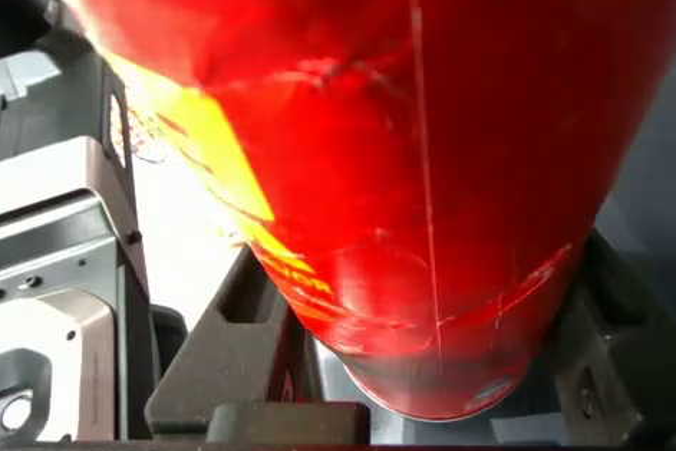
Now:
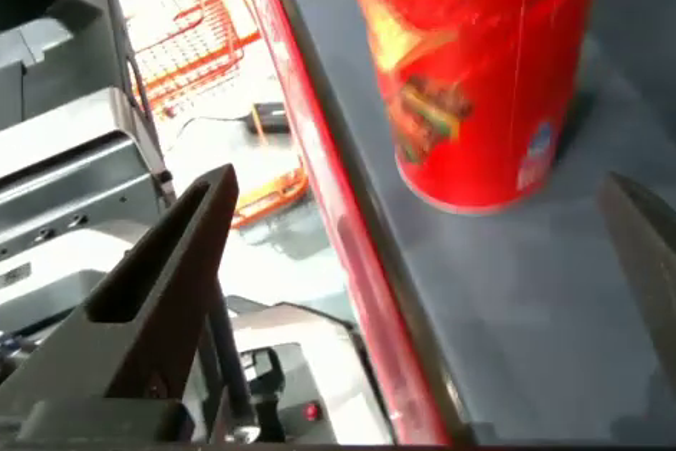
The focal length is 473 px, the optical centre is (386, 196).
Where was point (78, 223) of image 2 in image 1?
[30, 285]
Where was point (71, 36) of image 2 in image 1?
[57, 72]
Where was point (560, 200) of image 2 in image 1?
[527, 418]
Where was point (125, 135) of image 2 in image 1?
[92, 193]
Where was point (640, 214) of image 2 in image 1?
on the gripper
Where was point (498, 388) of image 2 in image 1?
out of view
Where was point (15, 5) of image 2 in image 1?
[3, 35]
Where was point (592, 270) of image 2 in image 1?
out of view
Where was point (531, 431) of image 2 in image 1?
out of view
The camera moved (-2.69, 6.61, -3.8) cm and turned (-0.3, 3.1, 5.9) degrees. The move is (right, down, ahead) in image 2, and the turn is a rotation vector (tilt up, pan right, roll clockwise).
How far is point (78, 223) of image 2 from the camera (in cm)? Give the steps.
Match in image 1: (30, 285)
Lens distortion: small
With the camera's turn undone = (30, 285) rotated by (0.3, -3.1, -5.9) degrees = (0, 325)
Parallax in y = 325 - 223 = 102 px
Pixels from centre = 325 - 196 = 129 px
Depth = (focal length × move down - pixels from centre × move ahead) / parallax = (473 × 6.61 - 129 × (-3.8)) / 102 = (3126.53 - (-490.2)) / 102 = 3616.73 / 102 = 35.5 cm
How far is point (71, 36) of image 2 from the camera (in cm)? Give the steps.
Match in image 1: (57, 72)
Lens distortion: small
With the camera's turn undone = (57, 72) rotated by (0.3, -3.1, -5.9) degrees = (5, 101)
Parallax in x = 5 - 71 = -66 px
Pixels from centre = 5 - 386 = -381 px
Depth = (focal length × move right - pixels from centre × move ahead) / parallax = (473 × (-2.69) - (-381) × (-3.8)) / (-66) = (-1272.37 - 1447.8) / (-66) = -2720.17 / (-66) = 41.2 cm
